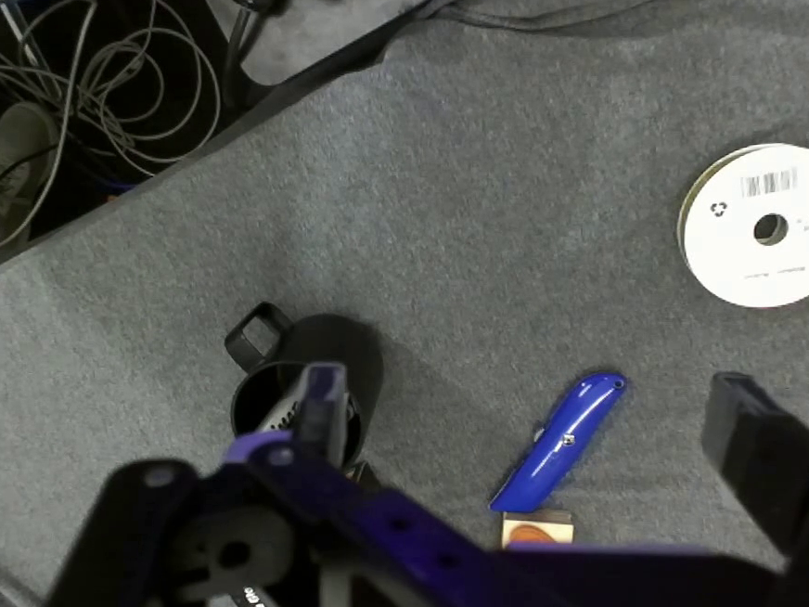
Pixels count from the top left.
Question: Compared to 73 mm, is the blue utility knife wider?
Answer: No

